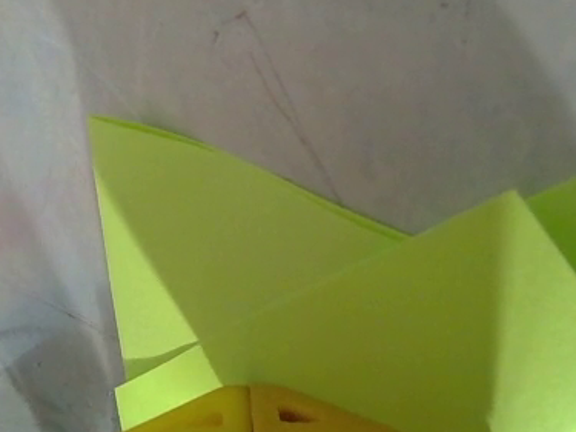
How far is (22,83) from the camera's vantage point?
0.348ft

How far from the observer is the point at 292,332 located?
0.08 metres

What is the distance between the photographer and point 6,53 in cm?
10.5

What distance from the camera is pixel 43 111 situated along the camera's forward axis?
0.10m

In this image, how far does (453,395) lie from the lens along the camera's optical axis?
0.07 meters

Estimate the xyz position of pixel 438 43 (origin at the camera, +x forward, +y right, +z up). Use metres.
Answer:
(0.053, 0.013, 0.015)

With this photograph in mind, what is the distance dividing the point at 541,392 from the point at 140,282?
0.07 metres

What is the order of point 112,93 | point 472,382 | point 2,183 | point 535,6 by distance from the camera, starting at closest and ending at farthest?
point 535,6, point 472,382, point 112,93, point 2,183

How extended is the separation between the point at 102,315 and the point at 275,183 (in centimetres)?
6.6

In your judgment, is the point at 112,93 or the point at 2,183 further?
the point at 2,183

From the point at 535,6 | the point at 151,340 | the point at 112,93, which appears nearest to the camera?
the point at 535,6

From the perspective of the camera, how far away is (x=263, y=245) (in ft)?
0.26

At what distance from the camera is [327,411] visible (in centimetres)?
8.0

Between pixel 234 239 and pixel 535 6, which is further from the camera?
pixel 234 239

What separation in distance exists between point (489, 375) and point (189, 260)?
0.05 m

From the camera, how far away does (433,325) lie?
68 mm

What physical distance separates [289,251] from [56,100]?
0.05m

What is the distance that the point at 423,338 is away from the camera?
0.07 metres

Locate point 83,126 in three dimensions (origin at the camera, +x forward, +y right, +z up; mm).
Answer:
(97, -34, 15)

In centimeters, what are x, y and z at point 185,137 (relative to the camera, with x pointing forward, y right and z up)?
(8.1, -1.4, 1.1)

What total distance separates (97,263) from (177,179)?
3.8 centimetres

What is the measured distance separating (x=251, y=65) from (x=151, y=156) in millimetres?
26

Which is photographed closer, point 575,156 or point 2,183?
point 575,156
